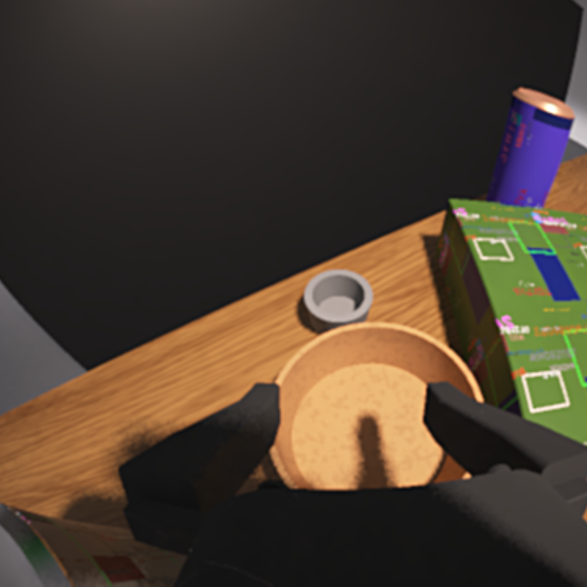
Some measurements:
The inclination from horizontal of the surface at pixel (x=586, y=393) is 0 deg.
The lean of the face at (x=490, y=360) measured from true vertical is 0 deg.
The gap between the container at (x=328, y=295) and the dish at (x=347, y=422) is 1.3 cm.
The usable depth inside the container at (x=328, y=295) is 1.9 cm.
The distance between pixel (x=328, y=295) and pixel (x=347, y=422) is 8.8 cm.
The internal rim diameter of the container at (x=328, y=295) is 3.2 cm.
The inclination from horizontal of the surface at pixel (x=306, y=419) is 0 deg.
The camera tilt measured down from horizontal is 49 deg.
